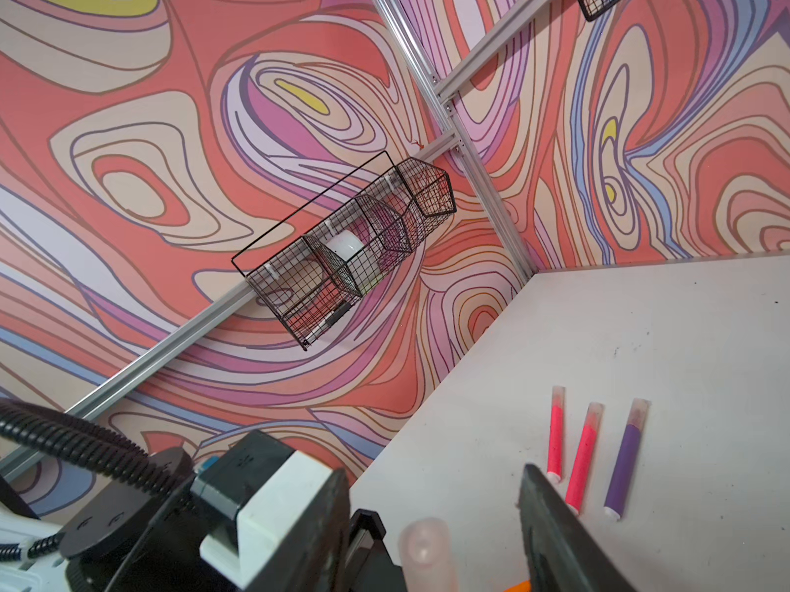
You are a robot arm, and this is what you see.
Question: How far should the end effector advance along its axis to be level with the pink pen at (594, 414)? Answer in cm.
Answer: Roughly 24.4 centimetres

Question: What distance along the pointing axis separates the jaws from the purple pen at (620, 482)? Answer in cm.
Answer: Roughly 15.5 centimetres

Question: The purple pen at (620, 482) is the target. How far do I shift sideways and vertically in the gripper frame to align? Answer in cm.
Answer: 19.7 centimetres right, then 22.1 centimetres down

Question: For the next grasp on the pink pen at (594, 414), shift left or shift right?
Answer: Right

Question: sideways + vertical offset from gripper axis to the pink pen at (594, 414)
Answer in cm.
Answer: 21.1 centimetres right, then 22.4 centimetres down

